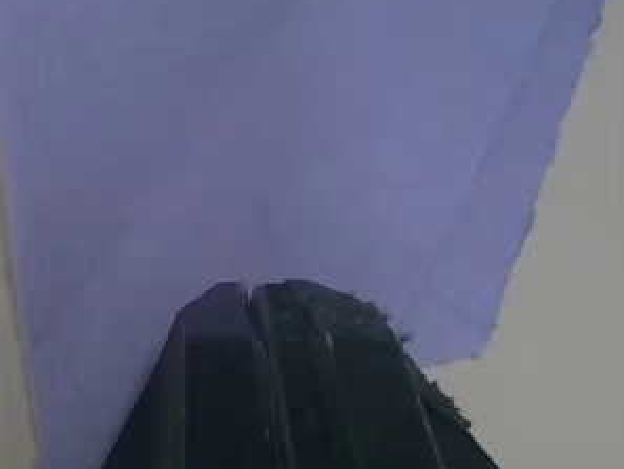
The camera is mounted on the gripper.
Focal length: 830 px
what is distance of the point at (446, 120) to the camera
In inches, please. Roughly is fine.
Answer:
5 inches
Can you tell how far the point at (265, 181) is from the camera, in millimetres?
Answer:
108 millimetres
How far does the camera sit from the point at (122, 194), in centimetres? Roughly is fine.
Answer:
10 centimetres
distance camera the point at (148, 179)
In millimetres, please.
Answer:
104 millimetres
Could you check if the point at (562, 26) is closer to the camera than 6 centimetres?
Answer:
No
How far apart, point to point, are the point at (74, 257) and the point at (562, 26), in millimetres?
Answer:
86 millimetres
